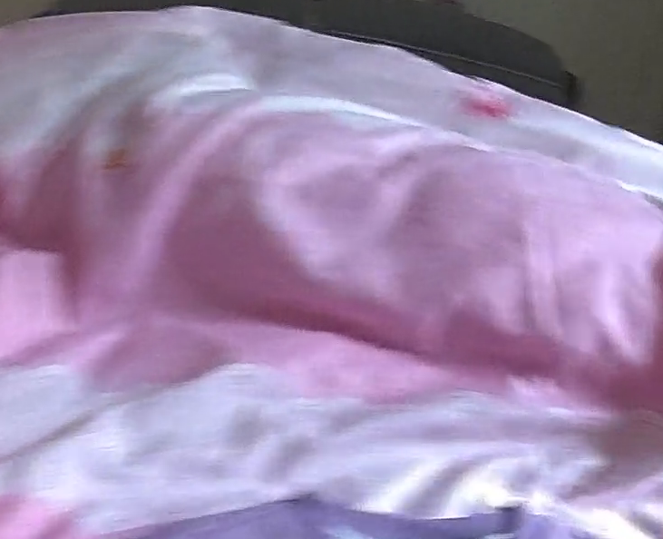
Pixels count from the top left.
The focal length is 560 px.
straight-line distance the surface at <95, 5> to the surface at <483, 22> (meters): 1.332
the surface at <231, 200>/the surface at <95, 5> farther from lens: surface at <95, 5>
the surface at <10, 92> observed depth (meters): 0.501
